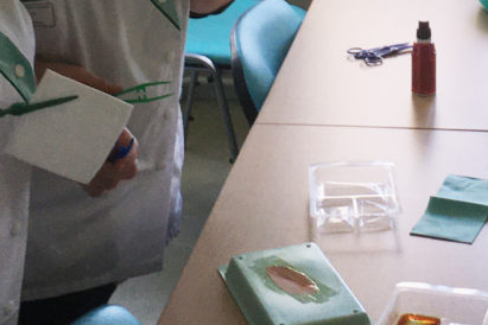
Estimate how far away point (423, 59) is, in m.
2.227
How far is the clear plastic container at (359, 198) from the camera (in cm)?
180.8
